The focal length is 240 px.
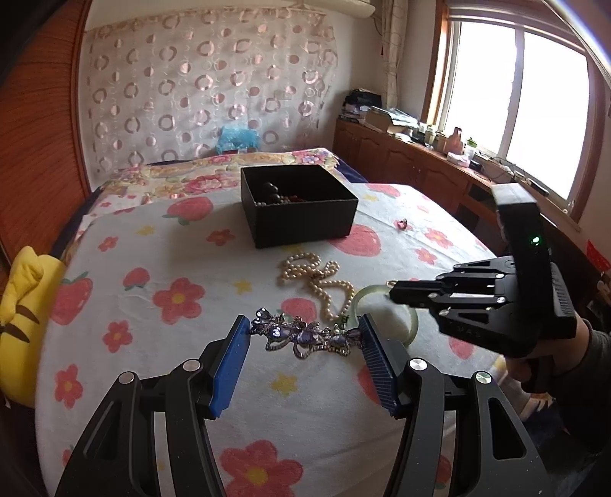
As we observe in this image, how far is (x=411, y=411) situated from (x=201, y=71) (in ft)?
7.23

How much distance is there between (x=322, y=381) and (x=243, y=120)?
7.129 feet

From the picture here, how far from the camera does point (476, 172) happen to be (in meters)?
1.16

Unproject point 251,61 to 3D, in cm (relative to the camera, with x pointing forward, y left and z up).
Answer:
(141.9, 45.2, 167.5)

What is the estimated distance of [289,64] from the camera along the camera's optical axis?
5.000 ft

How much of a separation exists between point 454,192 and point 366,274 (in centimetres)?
130.0

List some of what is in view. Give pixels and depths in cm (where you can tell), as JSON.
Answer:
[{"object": "yellow plush toy", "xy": [22, 325]}, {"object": "silver hair comb", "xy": [301, 335], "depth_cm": 11.2}]

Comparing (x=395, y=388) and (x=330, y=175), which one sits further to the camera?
(x=330, y=175)

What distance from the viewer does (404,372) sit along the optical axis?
72 mm

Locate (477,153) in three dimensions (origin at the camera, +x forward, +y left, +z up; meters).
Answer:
(1.236, -1.249, 0.774)

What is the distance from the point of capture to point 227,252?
0.26 metres

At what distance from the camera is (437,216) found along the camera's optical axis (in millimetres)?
413

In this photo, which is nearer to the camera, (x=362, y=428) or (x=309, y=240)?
(x=362, y=428)

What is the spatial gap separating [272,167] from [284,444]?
1.116ft

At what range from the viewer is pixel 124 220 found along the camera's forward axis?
28.8cm

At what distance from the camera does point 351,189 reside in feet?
1.44

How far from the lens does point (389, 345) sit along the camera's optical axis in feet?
0.29
